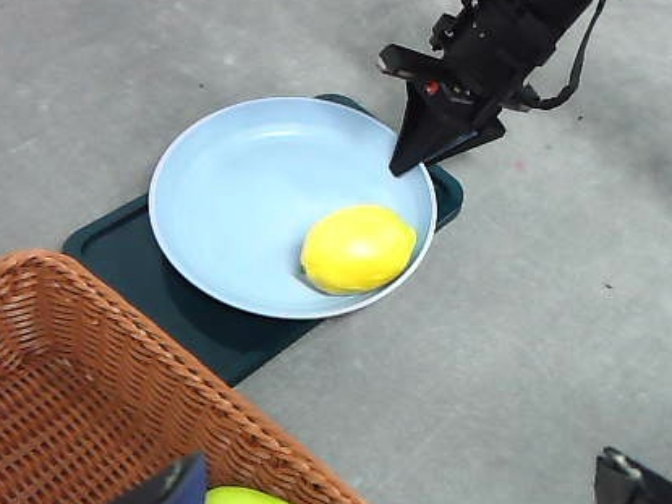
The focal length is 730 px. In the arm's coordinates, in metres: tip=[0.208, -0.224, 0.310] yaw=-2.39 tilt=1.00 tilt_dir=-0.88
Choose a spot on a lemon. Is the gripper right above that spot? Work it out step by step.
Lemon: pixel (358, 250)
Spot straight below the gripper: below the picture
Gap right in the picture: about -0.007 m
Gap up in the picture: about 0.274 m
Picture right, in the arm's axes = (cos(yaw), sin(yaw)) = (cos(-2.39), sin(-2.39)) = (-0.731, -0.683)
Picture up, in the arm's axes = (-sin(yaw), cos(yaw)) = (0.683, -0.731)
Move = gap right * picture right + gap up * picture up = -0.007 * (-0.731, -0.683) + 0.274 * (0.683, -0.731) = (0.192, -0.196) m
Goal = tip + move = (0.208, -0.224) + (0.192, -0.196) = (0.400, -0.420) m
Distance to move = sqrt(0.192^2 + (-0.196)^2) = 0.274 m
Lined up (within 0.02 m)? 0.274 >= 0.02, so no
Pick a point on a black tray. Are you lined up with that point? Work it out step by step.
Black tray: pixel (199, 318)
Spot straight below the gripper: below the picture
Gap right in the picture: about -0.111 m
Gap up in the picture: about 0.245 m
Picture right, in the arm's axes = (cos(yaw), sin(yaw)) = (cos(-2.39), sin(-2.39)) = (-0.731, -0.683)
Picture up, in the arm's axes = (-sin(yaw), cos(yaw)) = (0.683, -0.731)
Move = gap right * picture right + gap up * picture up = -0.111 * (-0.731, -0.683) + 0.245 * (0.683, -0.731) = (0.248, -0.103) m
Goal = tip + move = (0.208, -0.224) + (0.248, -0.103) = (0.456, -0.327) m
Distance to move = sqrt(0.248^2 + (-0.103)^2) = 0.269 m
Lined up (within 0.02 m)? 0.269 >= 0.02, so no
